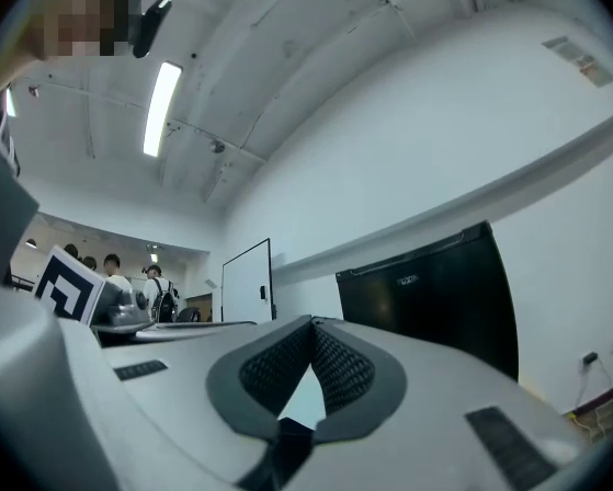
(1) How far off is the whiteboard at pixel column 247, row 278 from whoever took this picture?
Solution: About 1.63 m
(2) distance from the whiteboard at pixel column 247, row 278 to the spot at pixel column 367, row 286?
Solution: About 1.46 m
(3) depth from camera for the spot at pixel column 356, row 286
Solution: About 0.43 m
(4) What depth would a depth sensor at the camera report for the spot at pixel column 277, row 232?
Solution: About 1.63 m
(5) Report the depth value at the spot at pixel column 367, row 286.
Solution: About 0.40 m
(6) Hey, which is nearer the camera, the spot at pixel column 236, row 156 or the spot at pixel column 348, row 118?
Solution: The spot at pixel column 348, row 118
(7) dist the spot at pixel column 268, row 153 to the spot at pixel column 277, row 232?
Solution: About 1.25 m
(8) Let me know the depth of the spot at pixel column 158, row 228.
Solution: About 2.32 m
